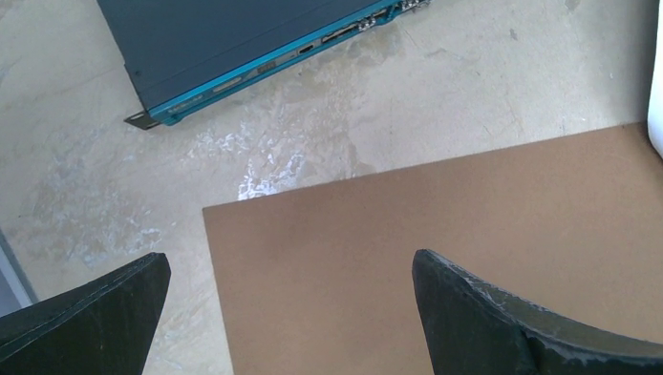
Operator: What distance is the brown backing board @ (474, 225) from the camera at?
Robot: 0.355m
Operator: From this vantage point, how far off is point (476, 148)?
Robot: 0.358m
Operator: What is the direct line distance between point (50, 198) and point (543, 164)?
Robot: 0.429m
